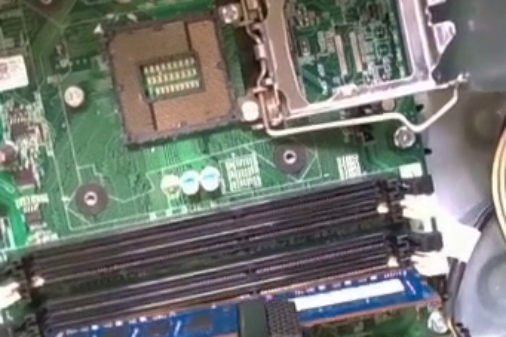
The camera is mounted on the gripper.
**Express, in the camera's frame, the shift needed to bring the ram at pixel 189,333 to the location of the processor socket at pixel 172,77: left/right, up/down, forward/back. (in m) No need to be exact.**
0.01 meters to the left; 0.09 meters up; 0.02 meters forward

**Would the robot find the processor socket narrow enough for its fingers, which open to 0.03 meters? True or false?**
false

